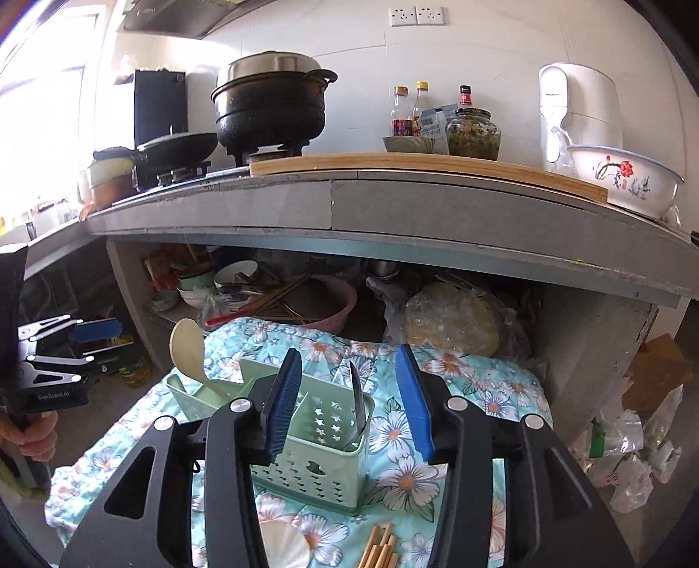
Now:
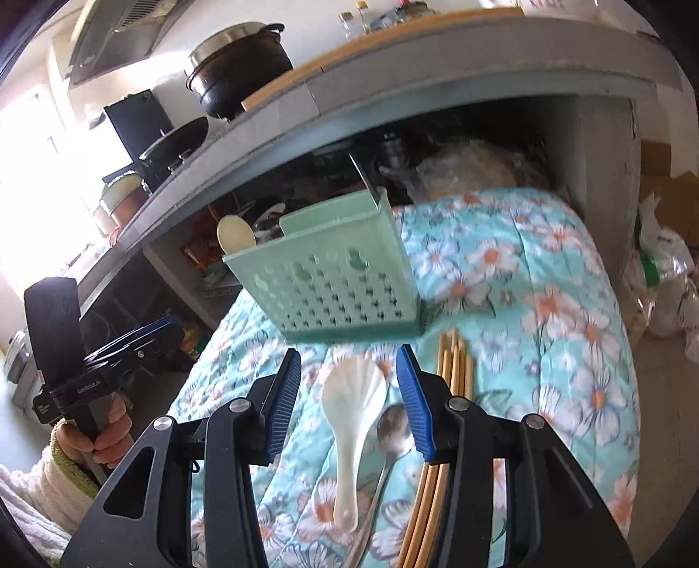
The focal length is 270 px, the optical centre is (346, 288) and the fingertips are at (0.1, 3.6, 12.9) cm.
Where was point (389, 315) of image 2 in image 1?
[329, 497]
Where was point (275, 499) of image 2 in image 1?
out of view
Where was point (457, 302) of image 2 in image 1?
[400, 494]
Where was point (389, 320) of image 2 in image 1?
[328, 500]
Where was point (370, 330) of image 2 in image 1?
[305, 497]
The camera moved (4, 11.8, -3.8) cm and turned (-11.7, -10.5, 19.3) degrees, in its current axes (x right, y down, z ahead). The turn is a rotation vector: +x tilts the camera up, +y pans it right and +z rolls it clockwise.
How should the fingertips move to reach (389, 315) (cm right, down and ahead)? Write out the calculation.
Match in image 1: (329, 497)
Lens distortion: too large to triangulate
Depth by eye ≈ 26.9 cm
Right of the camera = (x − centre x) × depth / focal length = (389 − 346) × 26.9 / 270 = 4.3 cm
Down from the camera = (y − centre y) × depth / focal length = (315 − 288) × 26.9 / 270 = 2.7 cm
Offset = (right, down, depth) − fingertips = (4.3, 2.7, 26.9) − (0.1, 3.6, 12.9) = (4.2, -0.9, 14.0) cm
Between the fingers? no
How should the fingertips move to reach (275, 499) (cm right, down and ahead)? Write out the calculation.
Match in image 1: out of view, so can't triangulate
Depth by eye ≈ 19.1 cm
Right of the camera ≈ -6.7 cm
Down from the camera ≈ 20.0 cm
Offset = (right, down, depth) − fingertips = (-6.7, 20.0, 19.1) − (0.1, 3.6, 12.9) = (-6.8, 16.4, 6.2) cm
Between the fingers? no
